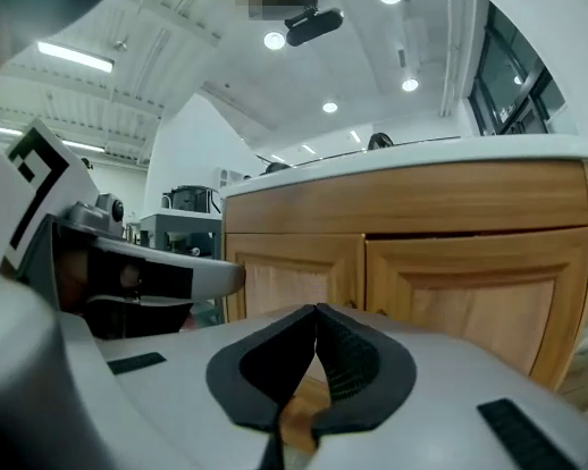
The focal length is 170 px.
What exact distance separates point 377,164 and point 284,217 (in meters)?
0.144

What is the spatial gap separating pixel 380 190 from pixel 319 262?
0.115m

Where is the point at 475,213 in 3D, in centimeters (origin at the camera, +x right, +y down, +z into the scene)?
(17.2, -1.6, 11.0)

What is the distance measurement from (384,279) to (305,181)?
158 mm

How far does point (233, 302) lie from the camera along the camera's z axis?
327 millimetres

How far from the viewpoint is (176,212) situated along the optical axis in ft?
2.673

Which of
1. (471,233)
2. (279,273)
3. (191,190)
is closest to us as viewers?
(471,233)

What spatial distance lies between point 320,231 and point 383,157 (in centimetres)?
11.5

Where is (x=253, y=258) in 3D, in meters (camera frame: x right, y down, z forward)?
(-0.069, 0.040, 0.293)

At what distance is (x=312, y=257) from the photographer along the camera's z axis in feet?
0.720

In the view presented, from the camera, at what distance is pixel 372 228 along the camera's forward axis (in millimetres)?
173

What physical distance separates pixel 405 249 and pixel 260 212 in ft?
0.706

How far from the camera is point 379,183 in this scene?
0.166 meters

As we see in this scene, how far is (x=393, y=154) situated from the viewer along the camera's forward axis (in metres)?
0.154

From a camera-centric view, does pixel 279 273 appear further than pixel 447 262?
Yes

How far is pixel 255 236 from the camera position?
28.4 centimetres

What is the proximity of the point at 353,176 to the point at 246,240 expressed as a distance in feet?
0.672

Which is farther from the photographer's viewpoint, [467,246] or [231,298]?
[231,298]

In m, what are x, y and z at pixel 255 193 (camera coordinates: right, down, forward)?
(-0.065, -0.069, 0.283)

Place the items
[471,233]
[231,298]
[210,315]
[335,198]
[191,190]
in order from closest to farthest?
[471,233] → [335,198] → [231,298] → [210,315] → [191,190]

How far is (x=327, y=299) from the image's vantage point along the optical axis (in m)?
0.211

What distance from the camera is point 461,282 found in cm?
12.1

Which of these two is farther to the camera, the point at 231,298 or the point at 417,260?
the point at 231,298
